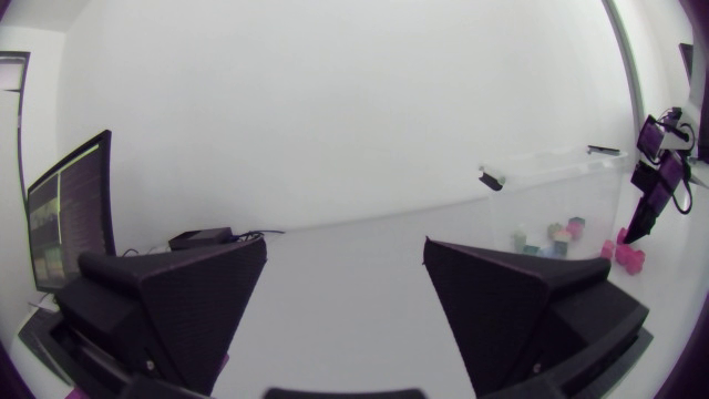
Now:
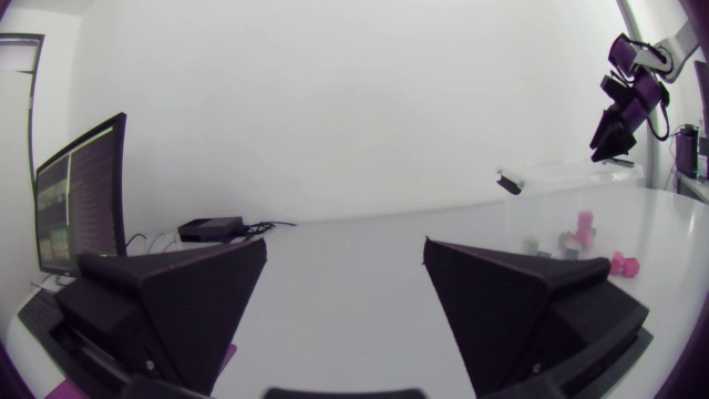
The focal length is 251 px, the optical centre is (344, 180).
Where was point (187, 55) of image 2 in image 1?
[170, 68]
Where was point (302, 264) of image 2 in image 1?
[292, 270]
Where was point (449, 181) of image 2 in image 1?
[434, 180]
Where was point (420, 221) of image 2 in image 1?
[407, 222]
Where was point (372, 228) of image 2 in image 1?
[360, 232]
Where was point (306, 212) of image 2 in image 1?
[294, 218]
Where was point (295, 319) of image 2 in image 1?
[285, 325]
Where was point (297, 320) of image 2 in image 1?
[287, 326]
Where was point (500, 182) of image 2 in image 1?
[481, 179]
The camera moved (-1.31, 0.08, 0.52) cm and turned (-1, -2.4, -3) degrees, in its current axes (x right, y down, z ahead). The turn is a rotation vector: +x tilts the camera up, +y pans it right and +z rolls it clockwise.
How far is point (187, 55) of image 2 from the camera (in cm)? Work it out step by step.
In image 1: (170, 68)
Lens distortion: too large to triangulate
Depth by eye ≈ 79.7 cm
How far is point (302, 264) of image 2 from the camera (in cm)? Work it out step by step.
In image 1: (292, 270)
Lens distortion: small
With the camera's turn undone = (292, 270) rotated by (1, 2.4, 3) degrees = (299, 262)
Shift in x = 299 − 302 = -3 px, too small to triangulate
Depth by eye ≈ 54.3 cm
